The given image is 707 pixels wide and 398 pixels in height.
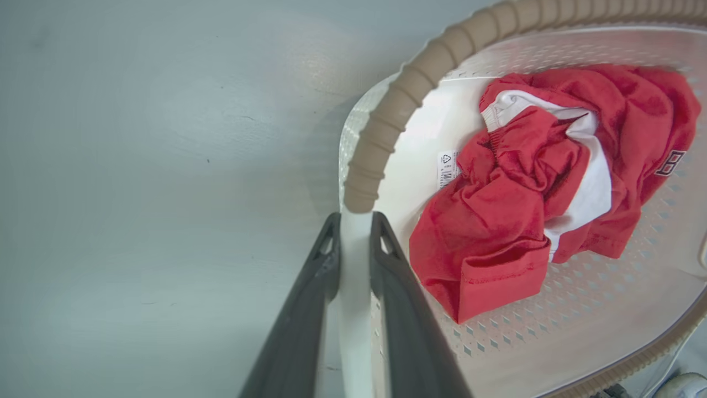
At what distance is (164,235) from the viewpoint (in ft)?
0.746

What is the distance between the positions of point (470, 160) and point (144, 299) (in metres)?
0.309

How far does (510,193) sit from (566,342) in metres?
0.144

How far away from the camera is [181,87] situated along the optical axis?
0.198 metres

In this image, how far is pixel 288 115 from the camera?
22.2cm

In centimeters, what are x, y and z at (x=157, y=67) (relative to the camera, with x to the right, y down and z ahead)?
(-14.6, -10.7, 19.2)

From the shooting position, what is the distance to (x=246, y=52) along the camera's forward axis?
0.198 m

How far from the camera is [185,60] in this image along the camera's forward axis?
0.193 metres

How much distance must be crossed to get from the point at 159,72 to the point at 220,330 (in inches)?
9.21

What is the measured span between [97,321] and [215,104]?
0.744 feet

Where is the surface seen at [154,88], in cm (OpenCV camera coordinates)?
(-15.0, -9.3, 19.5)

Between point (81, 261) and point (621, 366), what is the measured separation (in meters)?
0.450

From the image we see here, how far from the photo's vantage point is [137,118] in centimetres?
19.9

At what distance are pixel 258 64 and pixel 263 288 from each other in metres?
0.196

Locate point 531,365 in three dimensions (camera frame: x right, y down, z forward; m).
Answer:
(0.141, 0.123, 0.210)

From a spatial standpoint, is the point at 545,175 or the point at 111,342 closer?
the point at 545,175

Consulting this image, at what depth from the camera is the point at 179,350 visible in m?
0.263

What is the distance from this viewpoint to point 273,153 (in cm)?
22.9

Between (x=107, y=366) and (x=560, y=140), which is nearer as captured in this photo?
(x=560, y=140)

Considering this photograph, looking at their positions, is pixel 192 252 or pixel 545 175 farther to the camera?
pixel 192 252

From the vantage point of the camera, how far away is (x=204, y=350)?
0.269 m
